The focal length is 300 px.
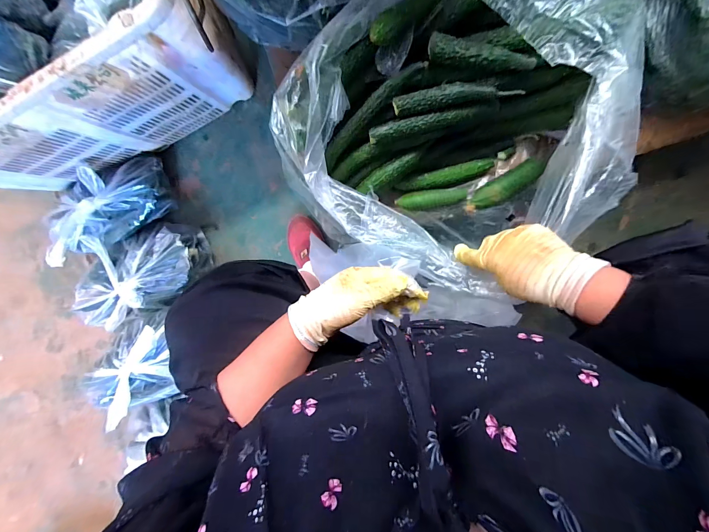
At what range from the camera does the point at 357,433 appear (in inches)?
7.31

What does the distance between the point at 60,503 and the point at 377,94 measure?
4.681 ft

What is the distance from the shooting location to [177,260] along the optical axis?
0.753 meters

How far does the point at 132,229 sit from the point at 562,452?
963 mm

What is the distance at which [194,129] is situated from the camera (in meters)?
0.788

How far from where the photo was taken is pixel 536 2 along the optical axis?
0.371 meters

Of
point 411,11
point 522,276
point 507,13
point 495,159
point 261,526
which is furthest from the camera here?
point 495,159

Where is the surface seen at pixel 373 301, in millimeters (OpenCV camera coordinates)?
(20, 37, 313)

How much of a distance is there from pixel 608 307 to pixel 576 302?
25 millimetres

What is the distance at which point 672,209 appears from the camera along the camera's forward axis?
683mm

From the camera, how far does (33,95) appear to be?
47.4 cm

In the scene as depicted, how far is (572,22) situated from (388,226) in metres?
0.328

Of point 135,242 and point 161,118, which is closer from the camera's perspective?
point 161,118

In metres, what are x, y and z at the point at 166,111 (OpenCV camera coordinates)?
(-0.414, -0.341, 0.663)

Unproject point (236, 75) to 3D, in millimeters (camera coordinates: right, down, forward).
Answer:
(-261, -421, 664)

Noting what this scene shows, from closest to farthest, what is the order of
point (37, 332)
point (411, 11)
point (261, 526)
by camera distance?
point (261, 526) < point (411, 11) < point (37, 332)

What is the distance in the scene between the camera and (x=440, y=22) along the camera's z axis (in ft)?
1.467

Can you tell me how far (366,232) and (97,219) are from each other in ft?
2.272

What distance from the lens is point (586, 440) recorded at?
0.156 m

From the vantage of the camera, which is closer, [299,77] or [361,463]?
[361,463]

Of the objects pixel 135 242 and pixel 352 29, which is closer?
pixel 352 29

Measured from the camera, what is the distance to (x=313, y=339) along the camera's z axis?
1.045ft

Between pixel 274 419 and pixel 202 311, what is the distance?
0.193 metres
